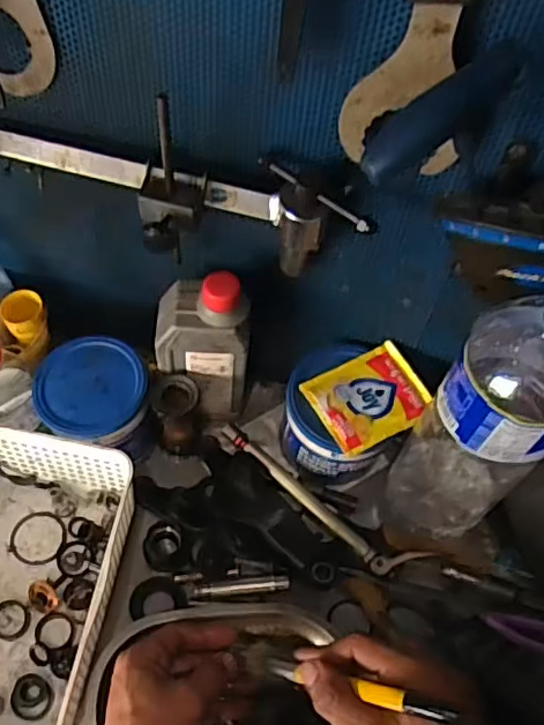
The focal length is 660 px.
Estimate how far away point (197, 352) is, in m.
0.571
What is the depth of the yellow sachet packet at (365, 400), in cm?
57.5
